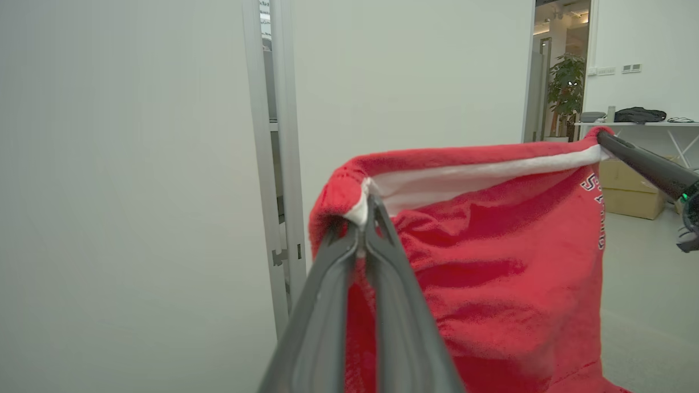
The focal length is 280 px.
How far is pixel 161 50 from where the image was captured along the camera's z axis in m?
0.405

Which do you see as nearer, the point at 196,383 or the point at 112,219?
the point at 112,219

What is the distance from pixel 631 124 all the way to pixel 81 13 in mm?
3547

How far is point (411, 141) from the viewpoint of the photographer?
0.743 m

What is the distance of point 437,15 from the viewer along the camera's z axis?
70.9 centimetres

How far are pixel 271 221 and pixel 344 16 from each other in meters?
0.451

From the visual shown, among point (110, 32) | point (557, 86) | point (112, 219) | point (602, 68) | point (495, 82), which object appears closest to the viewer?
point (110, 32)

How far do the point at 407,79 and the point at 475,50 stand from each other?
30.6 cm

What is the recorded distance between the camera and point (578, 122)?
9.202 feet

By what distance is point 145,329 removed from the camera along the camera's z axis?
46.9cm

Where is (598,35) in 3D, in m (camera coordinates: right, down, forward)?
(2.443, -1.585, 2.544)

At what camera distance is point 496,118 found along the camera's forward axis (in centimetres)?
96.1

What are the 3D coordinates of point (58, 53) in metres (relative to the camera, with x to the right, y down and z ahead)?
(-0.382, -0.188, 0.339)

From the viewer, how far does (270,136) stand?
537mm

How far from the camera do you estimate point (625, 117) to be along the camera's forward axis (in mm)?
2410

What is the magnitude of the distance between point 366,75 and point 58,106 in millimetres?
533

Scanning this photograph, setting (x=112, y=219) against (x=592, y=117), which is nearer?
(x=112, y=219)

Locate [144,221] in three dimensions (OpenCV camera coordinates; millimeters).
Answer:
(-329, 40, 443)

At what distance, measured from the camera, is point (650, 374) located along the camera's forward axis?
0.395 meters

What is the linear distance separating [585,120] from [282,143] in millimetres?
3455

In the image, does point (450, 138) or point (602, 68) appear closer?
point (450, 138)

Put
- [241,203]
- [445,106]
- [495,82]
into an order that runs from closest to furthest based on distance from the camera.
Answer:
[241,203], [445,106], [495,82]

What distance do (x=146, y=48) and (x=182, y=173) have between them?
193 millimetres
